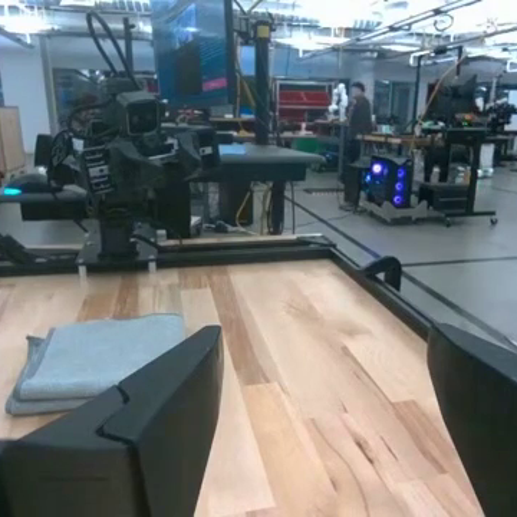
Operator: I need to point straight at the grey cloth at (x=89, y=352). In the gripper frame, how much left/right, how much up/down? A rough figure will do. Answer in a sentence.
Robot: In gripper coordinates, pointing the fingers straight at the grey cloth at (x=89, y=352) calls for a shift of 20 centimetres left and 19 centimetres down.
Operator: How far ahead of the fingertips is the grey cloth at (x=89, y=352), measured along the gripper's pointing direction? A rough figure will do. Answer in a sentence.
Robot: The approach depth from the fingertips to the grey cloth at (x=89, y=352) is about 31 centimetres.
